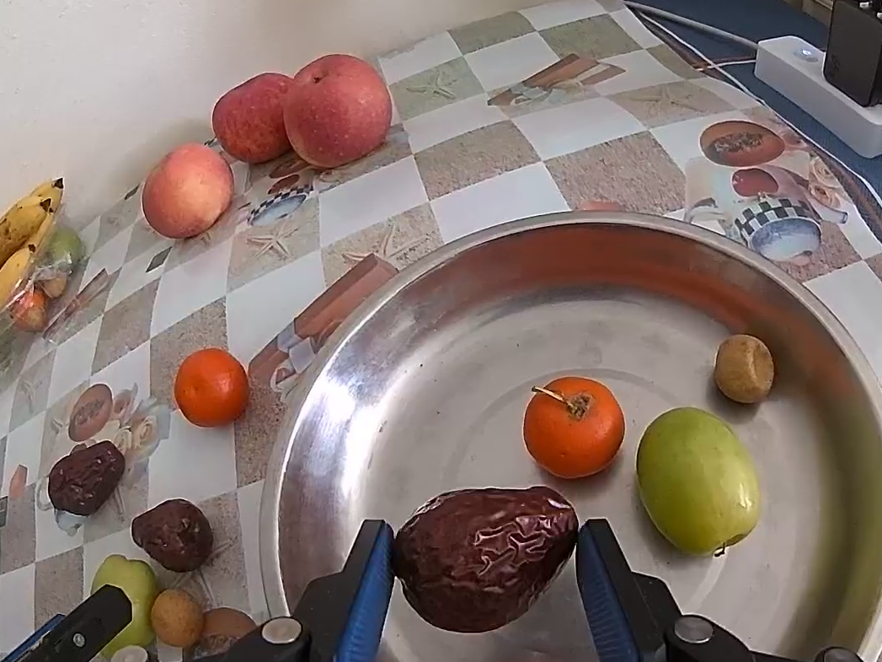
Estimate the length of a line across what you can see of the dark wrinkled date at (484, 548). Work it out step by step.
True span ≈ 3.3 cm
Edges: (482, 489), (489, 630)
Apparent span = √((489 - 482)² + (630 - 489)²) = 141 px
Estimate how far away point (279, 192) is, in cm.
32.6
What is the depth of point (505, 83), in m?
0.331
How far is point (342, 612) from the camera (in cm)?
8.2
